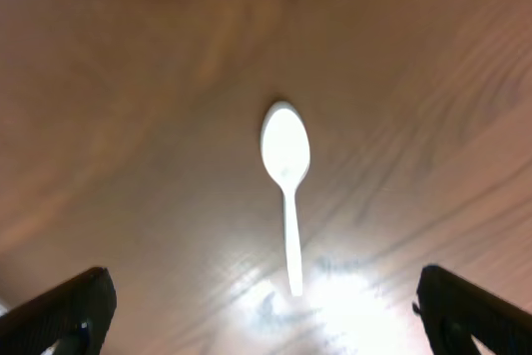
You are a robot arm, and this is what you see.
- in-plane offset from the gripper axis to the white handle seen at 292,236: 3 cm right / 10 cm down.
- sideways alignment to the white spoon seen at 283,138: 2 cm right.
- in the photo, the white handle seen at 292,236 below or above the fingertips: Above.
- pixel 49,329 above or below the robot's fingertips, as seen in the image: Below.
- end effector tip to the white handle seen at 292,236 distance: 20 cm.
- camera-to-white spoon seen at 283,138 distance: 27 cm.
